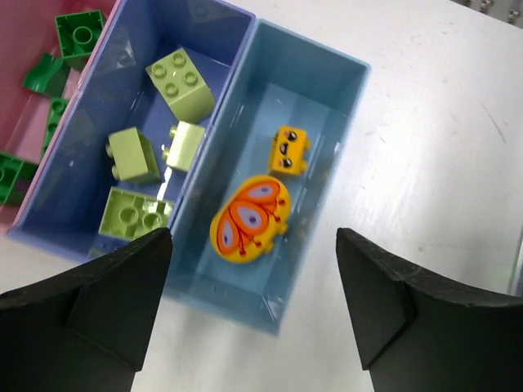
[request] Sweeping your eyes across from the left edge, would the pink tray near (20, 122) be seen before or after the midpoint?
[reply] Before.
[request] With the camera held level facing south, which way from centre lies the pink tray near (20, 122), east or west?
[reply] East.
